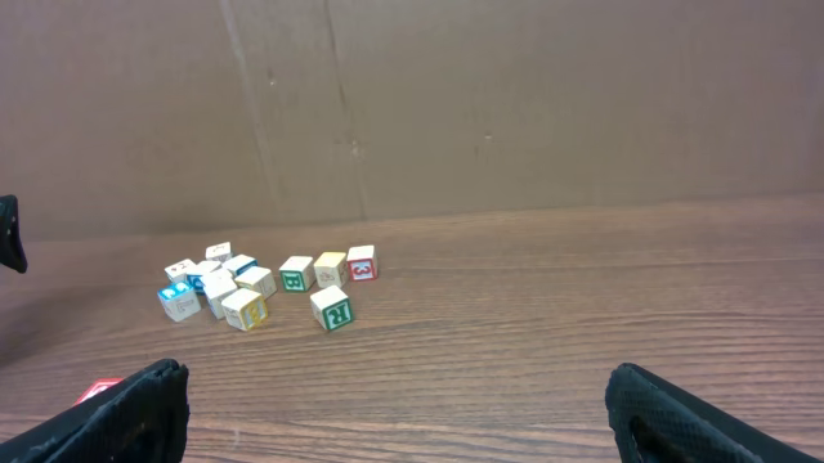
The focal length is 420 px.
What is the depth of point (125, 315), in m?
0.482
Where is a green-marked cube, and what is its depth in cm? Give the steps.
Location: (296, 270)
Edge pixels: (297, 256), (297, 291)
Size in the image = 291 − 256 = 35 px
True size ≈ 4.0 cm
Depth = focal length × true size / size in the image = 420 × 4.0 / 35 = 48.0 cm
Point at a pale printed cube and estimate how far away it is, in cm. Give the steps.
Location: (178, 297)
Edge pixels: (171, 284), (187, 315)
Size in the image = √((187 − 171)² + (315 − 284)²) = 35 px
True size ≈ 3.9 cm
Depth = focal length × true size / size in the image = 420 × 3.9 / 35 = 46.8 cm
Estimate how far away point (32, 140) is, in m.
0.684
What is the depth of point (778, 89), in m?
0.498
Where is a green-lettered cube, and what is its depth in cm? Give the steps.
Location: (332, 313)
Edge pixels: (322, 289), (340, 325)
Size in the image = √((340 − 322)² + (325 − 289)²) = 40 px
True size ≈ 4.0 cm
Depth = focal length × true size / size in the image = 420 × 4.0 / 40 = 42.0 cm
